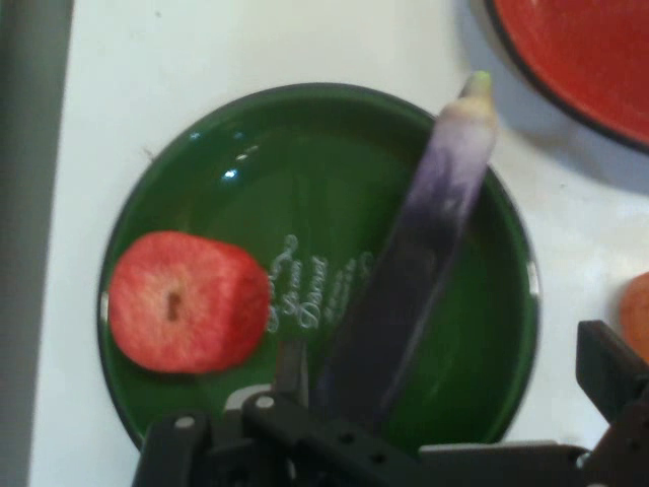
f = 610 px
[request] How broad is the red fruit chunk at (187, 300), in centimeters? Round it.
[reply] My estimate is 8 cm.
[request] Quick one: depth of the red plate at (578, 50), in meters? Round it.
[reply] It's roughly 0.32 m from the lens.
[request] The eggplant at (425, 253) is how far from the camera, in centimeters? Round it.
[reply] 27 cm from the camera.
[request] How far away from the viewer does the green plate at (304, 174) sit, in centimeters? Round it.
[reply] It's 34 cm away.
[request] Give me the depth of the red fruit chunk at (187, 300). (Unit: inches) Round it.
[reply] 11 in.
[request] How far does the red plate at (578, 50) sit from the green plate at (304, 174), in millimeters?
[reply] It comes to 157 mm.
